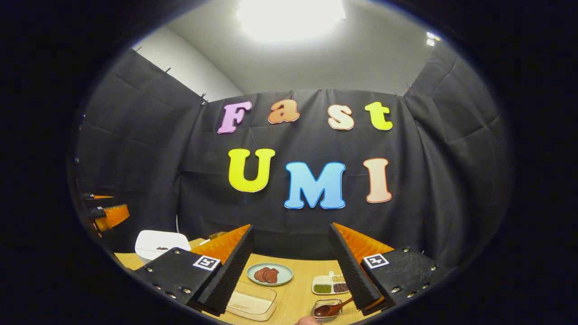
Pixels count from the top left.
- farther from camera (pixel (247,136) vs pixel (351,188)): pixel (247,136)
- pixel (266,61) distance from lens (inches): 66.8
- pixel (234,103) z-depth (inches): 44.3
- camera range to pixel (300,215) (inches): 30.7
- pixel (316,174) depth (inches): 32.9
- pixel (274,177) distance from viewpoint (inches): 34.6
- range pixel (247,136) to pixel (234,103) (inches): 17.5
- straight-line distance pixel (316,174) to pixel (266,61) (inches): 82.1
